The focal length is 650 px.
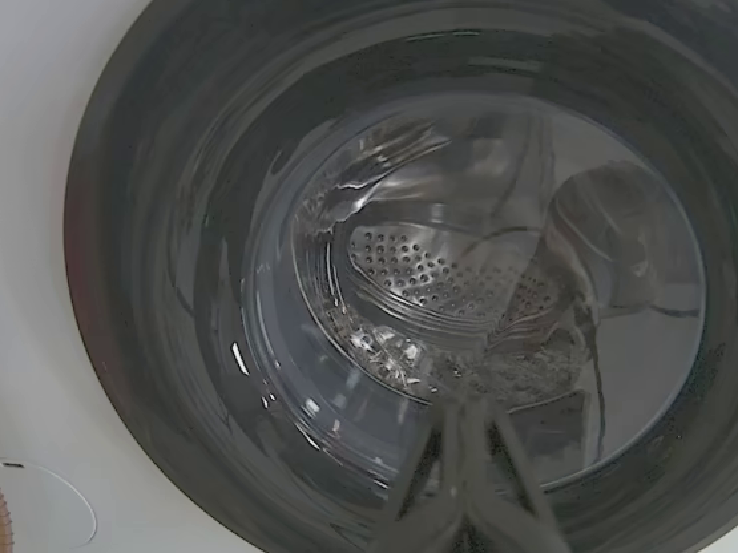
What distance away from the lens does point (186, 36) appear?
14.80 inches

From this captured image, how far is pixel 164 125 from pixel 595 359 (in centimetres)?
32.2

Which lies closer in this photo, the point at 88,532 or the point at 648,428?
the point at 648,428

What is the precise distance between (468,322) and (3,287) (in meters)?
0.336

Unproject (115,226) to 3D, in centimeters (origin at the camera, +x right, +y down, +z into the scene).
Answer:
(-15.1, -2.8, 43.0)

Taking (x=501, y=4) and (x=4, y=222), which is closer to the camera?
(x=501, y=4)

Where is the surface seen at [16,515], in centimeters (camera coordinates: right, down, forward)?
(-32.5, 22.2, 63.0)

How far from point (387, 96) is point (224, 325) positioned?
19.0cm

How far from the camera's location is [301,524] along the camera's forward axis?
523 mm

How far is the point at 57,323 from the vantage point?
51.4 cm

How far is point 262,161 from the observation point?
0.423 m

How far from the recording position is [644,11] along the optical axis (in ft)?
1.067

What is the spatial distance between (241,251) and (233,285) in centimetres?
2.5

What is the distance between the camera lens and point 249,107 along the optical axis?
398 mm

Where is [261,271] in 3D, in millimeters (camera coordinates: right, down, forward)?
(-71, -2, 467)

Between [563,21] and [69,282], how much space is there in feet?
1.097

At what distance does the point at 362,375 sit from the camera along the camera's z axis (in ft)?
1.739

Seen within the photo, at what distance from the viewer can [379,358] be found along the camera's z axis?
523 millimetres

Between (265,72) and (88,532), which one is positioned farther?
(88,532)

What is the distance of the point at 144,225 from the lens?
0.429 meters

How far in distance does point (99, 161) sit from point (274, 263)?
0.394ft
